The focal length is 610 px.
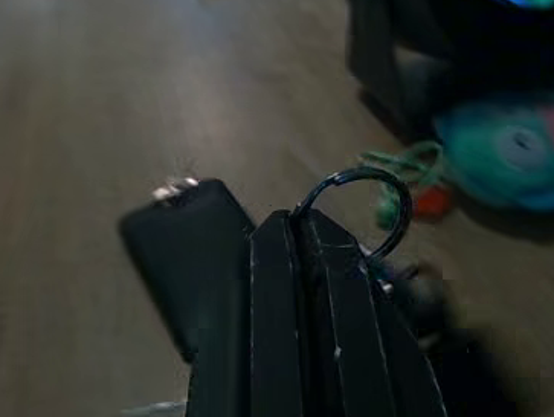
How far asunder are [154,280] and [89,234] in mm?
59

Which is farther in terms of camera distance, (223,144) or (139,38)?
(139,38)

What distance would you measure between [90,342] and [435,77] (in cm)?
23.4

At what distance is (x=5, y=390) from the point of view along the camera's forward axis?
0.277 m

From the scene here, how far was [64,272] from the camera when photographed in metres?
0.323

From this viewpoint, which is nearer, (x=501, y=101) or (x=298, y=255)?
(x=298, y=255)

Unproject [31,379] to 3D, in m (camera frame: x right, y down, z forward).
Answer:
(-0.111, 0.077, 0.280)

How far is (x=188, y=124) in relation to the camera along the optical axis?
40.3 centimetres

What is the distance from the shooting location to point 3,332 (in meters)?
0.300

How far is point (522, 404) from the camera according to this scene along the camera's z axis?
9.73 inches

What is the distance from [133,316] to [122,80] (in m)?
0.223

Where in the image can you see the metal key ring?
[368, 203]

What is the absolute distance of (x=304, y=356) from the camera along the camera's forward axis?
0.075 metres

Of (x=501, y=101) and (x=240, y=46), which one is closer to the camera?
(x=501, y=101)

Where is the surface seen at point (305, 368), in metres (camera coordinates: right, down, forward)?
(0.003, 0.019, 0.074)

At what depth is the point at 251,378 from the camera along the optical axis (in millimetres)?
72

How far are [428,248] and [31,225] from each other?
220 mm

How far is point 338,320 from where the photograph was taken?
0.077 m
